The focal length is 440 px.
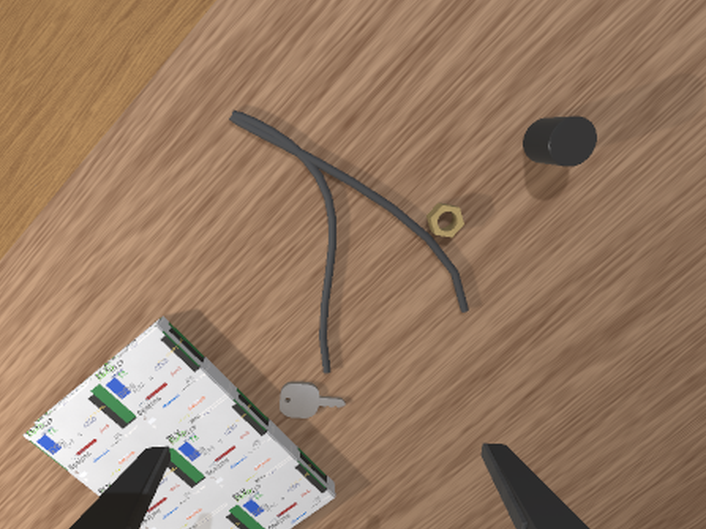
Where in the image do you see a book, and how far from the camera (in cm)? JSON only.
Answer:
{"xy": [210, 442], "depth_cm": 30.6}

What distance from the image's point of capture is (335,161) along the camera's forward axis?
27.5cm

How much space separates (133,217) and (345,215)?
13.3 centimetres

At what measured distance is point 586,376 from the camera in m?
0.34

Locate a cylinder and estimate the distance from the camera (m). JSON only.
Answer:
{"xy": [559, 141], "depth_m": 0.256}

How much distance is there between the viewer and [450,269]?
0.979 ft

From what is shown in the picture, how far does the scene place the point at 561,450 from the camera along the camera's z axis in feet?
1.18

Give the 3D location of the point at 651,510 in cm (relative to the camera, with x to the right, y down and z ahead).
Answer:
(24.7, 20.5, 38.9)

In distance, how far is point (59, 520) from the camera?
0.33 meters

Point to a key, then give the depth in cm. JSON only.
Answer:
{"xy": [304, 400], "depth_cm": 31.7}

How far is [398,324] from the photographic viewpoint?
0.31 m

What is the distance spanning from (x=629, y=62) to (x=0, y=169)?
3.297 ft

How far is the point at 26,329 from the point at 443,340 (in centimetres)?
28.3

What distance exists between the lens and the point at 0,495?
0.32 m

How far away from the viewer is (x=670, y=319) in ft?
1.10

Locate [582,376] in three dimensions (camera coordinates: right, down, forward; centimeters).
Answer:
(16.8, 8.3, 34.2)

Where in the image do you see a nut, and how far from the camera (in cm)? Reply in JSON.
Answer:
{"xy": [452, 226], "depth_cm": 28.9}
